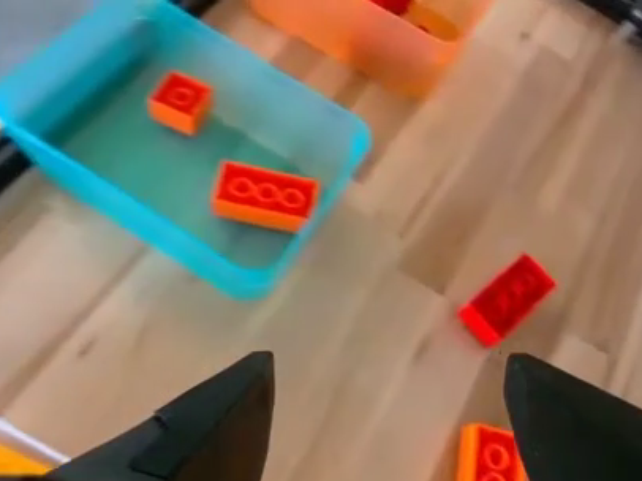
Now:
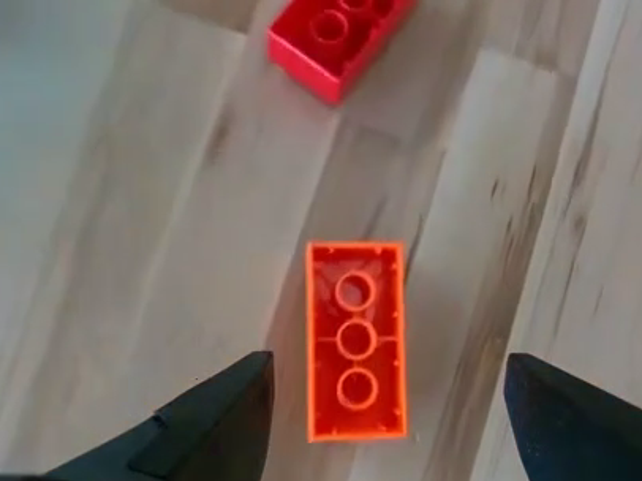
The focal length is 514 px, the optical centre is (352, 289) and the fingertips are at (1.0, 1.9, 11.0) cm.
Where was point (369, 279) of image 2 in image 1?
[503, 451]
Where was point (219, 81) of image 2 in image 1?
[425, 319]
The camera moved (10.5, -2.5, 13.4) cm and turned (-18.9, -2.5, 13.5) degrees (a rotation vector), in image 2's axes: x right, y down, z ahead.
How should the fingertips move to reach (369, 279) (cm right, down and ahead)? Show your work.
Match in image 1: (503, 451)
Lens distortion: small
Without the rotation = (503, 451) rotated by (18.9, 2.5, -13.5) degrees = (535, 238)
Disparity in x = 535 - 369 = 166 px
Pixels from centre = 535 - 352 = 183 px
Depth = (focal length * move right - pixels from centre * move ahead) / disparity = (514 * 10.5 - 183 * 13.4) / 166 = (5397 - 2452.2) / 166 = 2944.8 / 166 = 17.7 cm
Right of the camera = (x - centre x) * depth / focal length = (369 - 352) * 17.7 / 514 = 0.6 cm
Down from the camera = (y - centre y) * depth / focal length = (279 - 289) * 17.7 / 514 = -0.3 cm
From the fingertips = (right, down, depth) - fingertips = (0.6, -0.3, 17.7) - (1.0, 1.9, 11.0) = (-0.4, -2.2, 6.7) cm
Is that point where the fingertips would close? no
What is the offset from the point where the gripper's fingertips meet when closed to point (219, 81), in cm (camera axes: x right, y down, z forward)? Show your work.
Match in image 1: (425, 319)
Lens distortion: small
Without the rotation = (425, 319) rotated by (18.9, 2.5, -13.5) degrees = (436, 125)
Disparity in x = 436 - 219 = 217 px
Pixels from centre = 436 - 352 = 84 px
Depth = (focal length * move right - pixels from centre * move ahead) / disparity = (514 * 10.5 - 84 * 13.4) / 217 = (5397 - 1125.6) / 217 = 4271.4 / 217 = 19.7 cm
Right of the camera = (x - centre x) * depth / focal length = (219 - 352) * 19.7 / 514 = -5.1 cm
Down from the camera = (y - centre y) * depth / focal length = (81 - 289) * 19.7 / 514 = -8.0 cm
From the fingertips = (right, down, depth) - fingertips = (-5.1, -8.0, 19.7) - (1.0, 1.9, 11.0) = (-6.1, -9.9, 8.7) cm
Is that point where the fingertips would close? no
